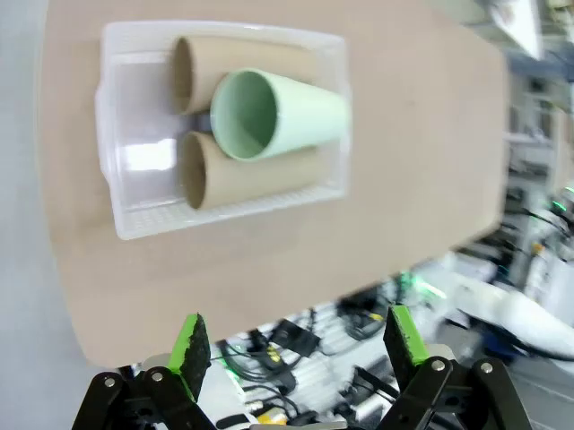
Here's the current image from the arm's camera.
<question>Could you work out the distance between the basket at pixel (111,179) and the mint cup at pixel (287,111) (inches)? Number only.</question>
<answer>6.9</answer>
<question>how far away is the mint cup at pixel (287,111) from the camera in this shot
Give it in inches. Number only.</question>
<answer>10.4</answer>
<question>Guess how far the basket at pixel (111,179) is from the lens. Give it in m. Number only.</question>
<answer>0.278</answer>
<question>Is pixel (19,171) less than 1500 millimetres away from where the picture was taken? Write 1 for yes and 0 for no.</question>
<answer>1</answer>
